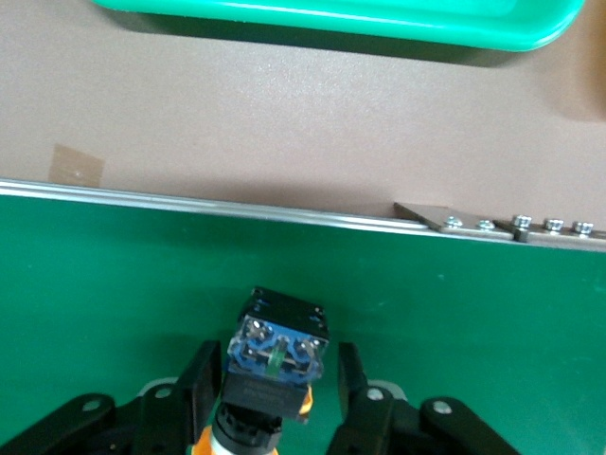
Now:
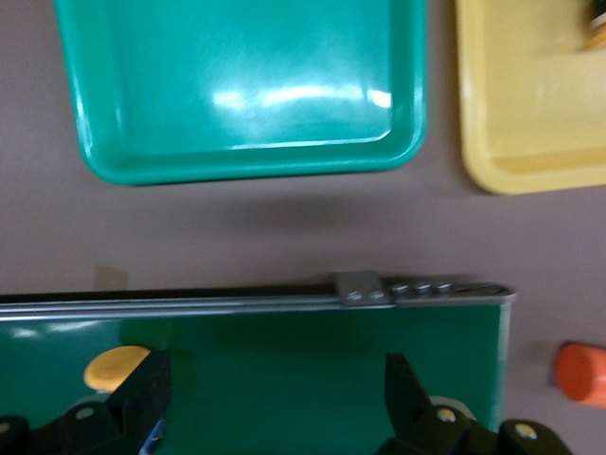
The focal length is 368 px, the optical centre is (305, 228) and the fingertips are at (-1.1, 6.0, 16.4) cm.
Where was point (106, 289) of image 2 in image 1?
[68, 182]
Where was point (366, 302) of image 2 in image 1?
[474, 232]
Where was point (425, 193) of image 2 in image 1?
[543, 109]
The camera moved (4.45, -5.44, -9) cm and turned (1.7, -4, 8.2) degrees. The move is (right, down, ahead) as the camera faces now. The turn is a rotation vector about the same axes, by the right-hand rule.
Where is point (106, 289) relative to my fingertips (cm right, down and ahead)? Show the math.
In image 1: (68, 182)
Lens distortion: small
With the camera's turn undone = (68, 182) rotated by (-1.7, 4, -8.2) degrees = (100, 226)
Disparity in y = 226 - 289 = -63 px
Pixels from centre = 226 - 228 = -2 px
Depth = (focal length · move down - pixels from centre · move ahead) / disparity = (368 · (-5.44) - (-2) · (-9)) / (-63) = (-2001.92 - 18) / (-63) = -2019.92 / (-63) = 32.1 cm
Right of the camera = (x - centre x) · depth / focal length = (106 - 305) · 32.1 / 368 = -17.4 cm
Down from the camera = (y - centre y) · depth / focal length = (289 - 228) · 32.1 / 368 = 5.3 cm
Offset = (right, down, depth) - fingertips = (-17.4, 5.3, 32.1) - (-1.1, 6.0, 16.4) = (-16.3, -0.7, 15.7) cm
Between the fingers? no
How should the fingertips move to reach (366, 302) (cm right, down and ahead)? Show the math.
In image 1: (474, 232)
Lens distortion: small
With the camera's turn undone = (474, 232) rotated by (-1.7, 4, -8.2) degrees = (506, 216)
Disparity in x = 506 - 366 = 140 px
Pixels from centre = 506 - 305 = 201 px
Depth = (focal length · move right - pixels from centre · move ahead) / disparity = (368 · 4.45 - 201 · (-9)) / 140 = (1637.6 - (-1809)) / 140 = 3446.6 / 140 = 24.6 cm
Right of the camera = (x - centre x) · depth / focal length = (366 - 305) · 24.6 / 368 = 4.1 cm
Down from the camera = (y - centre y) · depth / focal length = (302 - 228) · 24.6 / 368 = 4.9 cm
Offset = (right, down, depth) - fingertips = (4.1, 4.9, 24.6) - (-1.1, 6.0, 16.4) = (5.2, -1.1, 8.2) cm
Between the fingers? no
